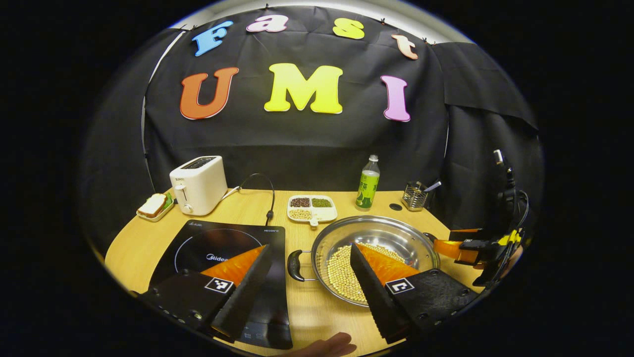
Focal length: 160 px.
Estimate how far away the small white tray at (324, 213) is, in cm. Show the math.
Physical size: about 15.4 cm
Edges: (287, 210), (336, 210)
Size in the image = 336 - 287 = 49 px
Distance from the camera = focal length * physical size / size in the image = 160 * 15.4 / 49 = 50.3 cm
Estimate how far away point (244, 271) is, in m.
0.089
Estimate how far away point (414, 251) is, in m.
0.268
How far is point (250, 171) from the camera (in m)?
0.678
